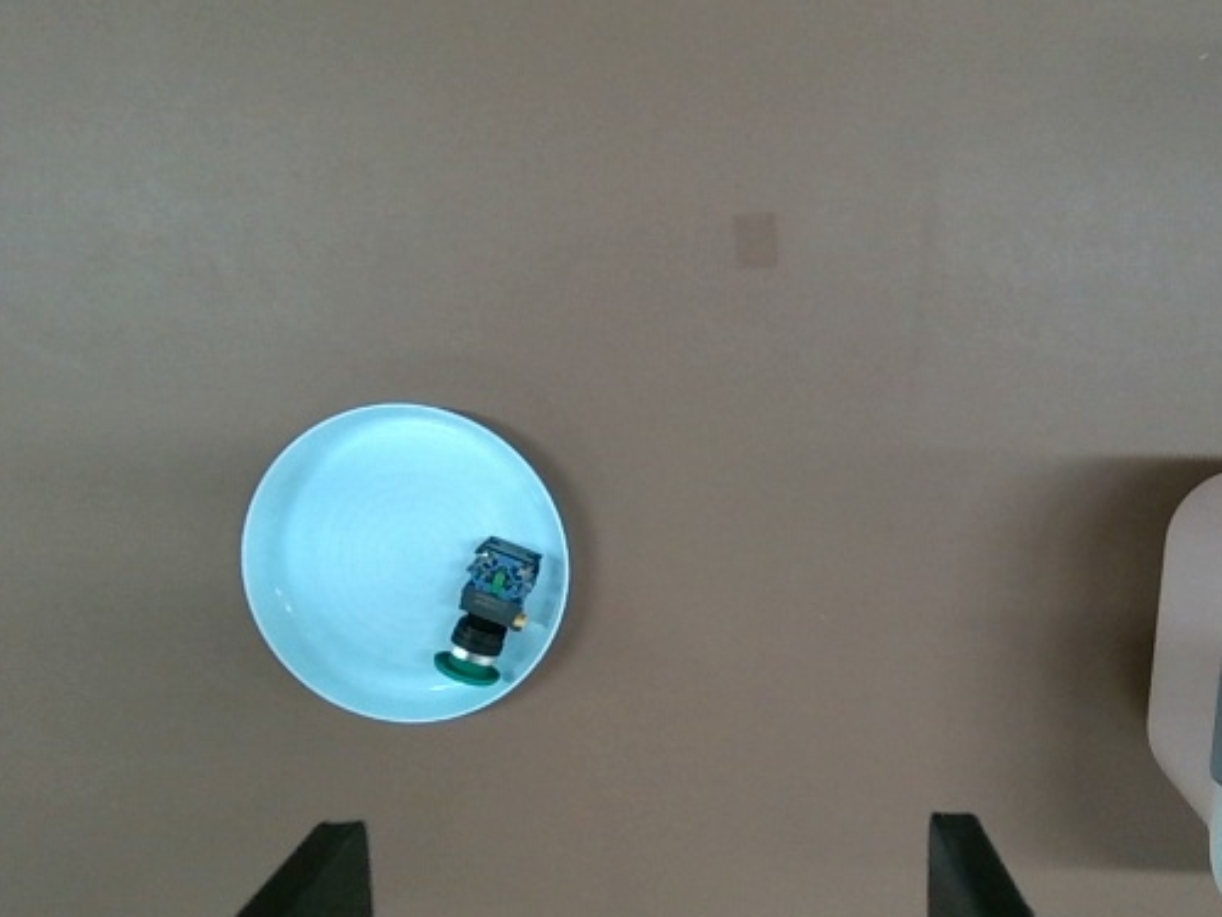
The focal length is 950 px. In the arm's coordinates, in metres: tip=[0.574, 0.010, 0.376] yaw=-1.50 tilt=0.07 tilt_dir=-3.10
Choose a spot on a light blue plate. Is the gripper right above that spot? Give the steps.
Light blue plate: pixel (369, 520)
Going straight down, the gripper lands at: (699, 482)
Gap right in the picture: about -0.191 m
Gap up in the picture: about -0.020 m
Picture right, in the arm's axes = (cos(yaw), sin(yaw)) = (cos(-1.50), sin(-1.50)) = (0.071, -0.997)
Picture up, in the arm's axes = (-sin(yaw), cos(yaw)) = (0.997, 0.071)
Move = gap right * picture right + gap up * picture up = -0.191 * (0.071, -0.997) + (-0.020) * (0.997, 0.071) = (-0.034, 0.189) m
Goal = tip + move = (0.574, 0.010) + (-0.034, 0.189) = (0.540, 0.199) m
Length of the move = sqrt((-0.034)^2 + 0.189^2) = 0.192 m
Lined up (within 0.02 m)? 0.192 >= 0.02, so no
